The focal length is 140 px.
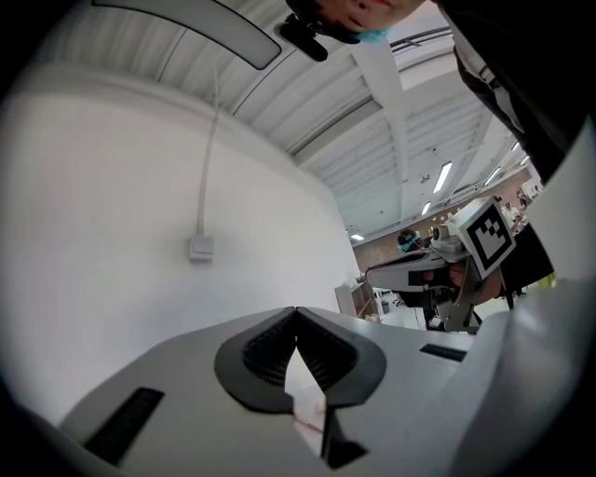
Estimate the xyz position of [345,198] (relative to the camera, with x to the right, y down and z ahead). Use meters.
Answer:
(1.074, -0.879, 2.908)

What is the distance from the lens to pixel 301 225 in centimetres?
110.6

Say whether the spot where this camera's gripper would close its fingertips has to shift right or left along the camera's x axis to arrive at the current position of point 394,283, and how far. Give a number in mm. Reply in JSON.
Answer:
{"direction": "right", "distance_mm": 123}

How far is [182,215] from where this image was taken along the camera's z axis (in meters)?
0.449

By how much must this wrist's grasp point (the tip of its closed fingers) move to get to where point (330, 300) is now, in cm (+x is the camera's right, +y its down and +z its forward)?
(25.4, 42.6, 92.5)

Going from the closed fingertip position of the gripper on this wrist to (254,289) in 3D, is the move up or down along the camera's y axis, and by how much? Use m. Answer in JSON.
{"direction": "down", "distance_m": 0.166}

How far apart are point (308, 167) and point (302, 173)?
0.362 m

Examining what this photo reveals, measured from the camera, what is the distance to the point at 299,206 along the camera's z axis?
1208mm

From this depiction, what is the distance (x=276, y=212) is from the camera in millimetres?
913

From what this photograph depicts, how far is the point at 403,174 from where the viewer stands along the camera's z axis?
2.125 m

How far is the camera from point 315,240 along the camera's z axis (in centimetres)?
120.2

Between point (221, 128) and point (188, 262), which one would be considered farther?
point (221, 128)

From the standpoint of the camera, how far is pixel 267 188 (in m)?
0.940

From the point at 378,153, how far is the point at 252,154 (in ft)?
6.196

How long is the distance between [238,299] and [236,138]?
3.506 ft

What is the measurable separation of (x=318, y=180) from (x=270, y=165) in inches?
45.59

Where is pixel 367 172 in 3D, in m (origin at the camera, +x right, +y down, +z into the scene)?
(1.237, -1.164, 2.179)

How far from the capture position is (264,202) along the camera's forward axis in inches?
33.92

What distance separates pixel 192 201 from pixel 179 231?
0.147 m

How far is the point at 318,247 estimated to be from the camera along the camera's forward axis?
1.209 m

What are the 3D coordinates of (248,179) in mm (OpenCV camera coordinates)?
(-300, -373, 811)

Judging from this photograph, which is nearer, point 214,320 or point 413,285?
point 413,285

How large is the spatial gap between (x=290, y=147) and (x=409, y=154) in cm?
200.6

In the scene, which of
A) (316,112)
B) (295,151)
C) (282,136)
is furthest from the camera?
(295,151)

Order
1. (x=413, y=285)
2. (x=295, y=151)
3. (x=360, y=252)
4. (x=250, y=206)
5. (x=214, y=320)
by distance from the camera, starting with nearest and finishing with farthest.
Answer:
(x=413, y=285), (x=214, y=320), (x=250, y=206), (x=295, y=151), (x=360, y=252)

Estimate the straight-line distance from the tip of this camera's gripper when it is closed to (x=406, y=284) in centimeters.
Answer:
14.0

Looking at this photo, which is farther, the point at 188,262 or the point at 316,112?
the point at 316,112
